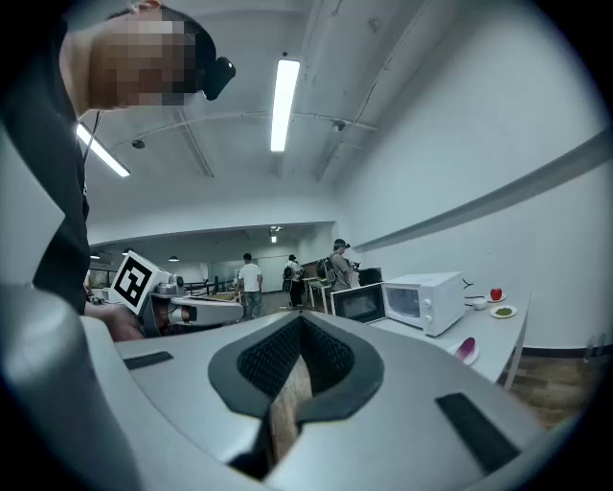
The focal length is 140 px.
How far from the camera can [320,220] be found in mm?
3232

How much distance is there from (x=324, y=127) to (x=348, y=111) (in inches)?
19.40

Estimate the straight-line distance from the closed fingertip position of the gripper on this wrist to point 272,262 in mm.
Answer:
5395

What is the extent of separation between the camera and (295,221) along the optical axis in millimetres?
3115

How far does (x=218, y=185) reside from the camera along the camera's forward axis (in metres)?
2.85

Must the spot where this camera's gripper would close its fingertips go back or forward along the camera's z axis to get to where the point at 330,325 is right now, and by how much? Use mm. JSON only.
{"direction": "back", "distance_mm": 20}

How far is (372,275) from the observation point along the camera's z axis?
133.1 cm

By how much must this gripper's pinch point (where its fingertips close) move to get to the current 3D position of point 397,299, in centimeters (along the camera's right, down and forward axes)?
(68.2, 37.2, 78.9)

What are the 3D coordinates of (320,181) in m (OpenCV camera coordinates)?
(0.394, -1.449, 3.392)

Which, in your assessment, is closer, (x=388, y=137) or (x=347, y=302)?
(x=347, y=302)

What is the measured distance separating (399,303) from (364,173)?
7.302ft

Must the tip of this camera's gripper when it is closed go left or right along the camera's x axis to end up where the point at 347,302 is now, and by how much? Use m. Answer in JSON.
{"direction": "right", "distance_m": 0.282}

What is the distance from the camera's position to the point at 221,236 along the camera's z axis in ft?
15.94

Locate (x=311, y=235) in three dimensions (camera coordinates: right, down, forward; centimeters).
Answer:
(26.4, -19.1, 512.7)

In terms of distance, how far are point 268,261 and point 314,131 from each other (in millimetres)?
4389

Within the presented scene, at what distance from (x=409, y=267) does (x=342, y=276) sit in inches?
40.02

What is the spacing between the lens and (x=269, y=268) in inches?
207.50

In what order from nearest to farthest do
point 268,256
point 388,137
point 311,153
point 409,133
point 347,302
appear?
point 347,302, point 409,133, point 388,137, point 311,153, point 268,256

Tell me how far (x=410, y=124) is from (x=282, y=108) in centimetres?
153.5

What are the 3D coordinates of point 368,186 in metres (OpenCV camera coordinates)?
(1.105, -0.938, 2.297)

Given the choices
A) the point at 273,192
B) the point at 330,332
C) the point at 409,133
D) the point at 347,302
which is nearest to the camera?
the point at 330,332

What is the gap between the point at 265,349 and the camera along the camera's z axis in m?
0.07

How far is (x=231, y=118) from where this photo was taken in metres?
1.62

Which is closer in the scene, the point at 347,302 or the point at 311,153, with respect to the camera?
the point at 347,302

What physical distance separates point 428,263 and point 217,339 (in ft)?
7.01

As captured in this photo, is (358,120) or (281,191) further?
(281,191)

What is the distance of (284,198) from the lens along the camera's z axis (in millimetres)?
3144
